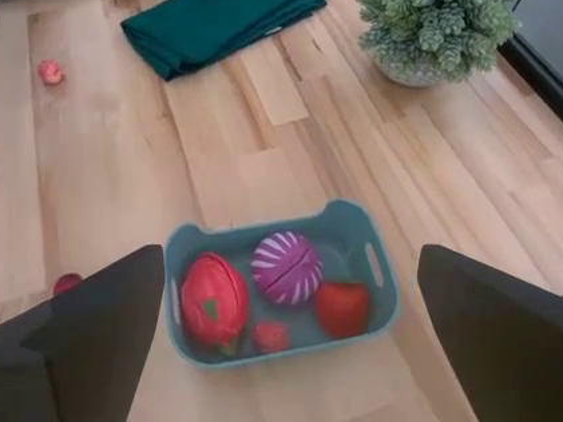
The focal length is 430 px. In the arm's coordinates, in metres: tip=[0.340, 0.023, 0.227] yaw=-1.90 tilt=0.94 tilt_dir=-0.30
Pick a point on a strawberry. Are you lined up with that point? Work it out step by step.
Strawberry: pixel (343, 297)
Where the gripper would land, going straight down: (285, 392)
Error right in the picture ≈ 0.042 m
Error up in the picture ≈ 0.059 m
Picture right, in the arm's axes = (cos(yaw), sin(yaw)) = (cos(-1.90), sin(-1.90)) = (-0.323, -0.946)
Picture up, in the arm's axes = (-sin(yaw), cos(yaw)) = (0.946, -0.323)
Move = error right * picture right + error up * picture up = 0.042 * (-0.323, -0.946) + 0.059 * (0.946, -0.323) = (0.042, -0.059) m
Goal = tip + move = (0.340, 0.023) + (0.042, -0.059) = (0.382, -0.036) m
Distance to move = sqrt(0.042^2 + (-0.059)^2) = 0.072 m
Lined up (within 0.02 m)? 0.072 >= 0.02, so no
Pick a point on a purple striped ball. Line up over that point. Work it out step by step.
Purple striped ball: pixel (285, 261)
Where the gripper would land, going straight down: (285, 392)
Error right in the picture ≈ 0.001 m
Error up in the picture ≈ 0.083 m
Picture right, in the arm's axes = (cos(yaw), sin(yaw)) = (cos(-1.90), sin(-1.90)) = (-0.323, -0.946)
Picture up, in the arm's axes = (-sin(yaw), cos(yaw)) = (0.946, -0.323)
Move = error right * picture right + error up * picture up = 0.001 * (-0.323, -0.946) + 0.083 * (0.946, -0.323) = (0.078, -0.028) m
Goal = tip + move = (0.340, 0.023) + (0.078, -0.028) = (0.418, -0.005) m
Distance to move = sqrt(0.078^2 + (-0.028)^2) = 0.083 m
Lined up already (within 0.02 m)? 0.083 >= 0.02, so no
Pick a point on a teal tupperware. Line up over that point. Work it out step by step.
Teal tupperware: pixel (339, 229)
Where the gripper would land, going straight down: (285, 392)
Error right in the picture ≈ 0.045 m
Error up in the picture ≈ 0.116 m
Picture right, in the arm's axes = (cos(yaw), sin(yaw)) = (cos(-1.90), sin(-1.90)) = (-0.323, -0.946)
Picture up, in the arm's axes = (-sin(yaw), cos(yaw)) = (0.946, -0.323)
Move = error right * picture right + error up * picture up = 0.045 * (-0.323, -0.946) + 0.116 * (0.946, -0.323) = (0.095, -0.080) m
Goal = tip + move = (0.340, 0.023) + (0.095, -0.080) = (0.435, -0.057) m
Distance to move = sqrt(0.095^2 + (-0.080)^2) = 0.124 m
Lined up already (within 0.02 m)? 0.124 >= 0.02, so no
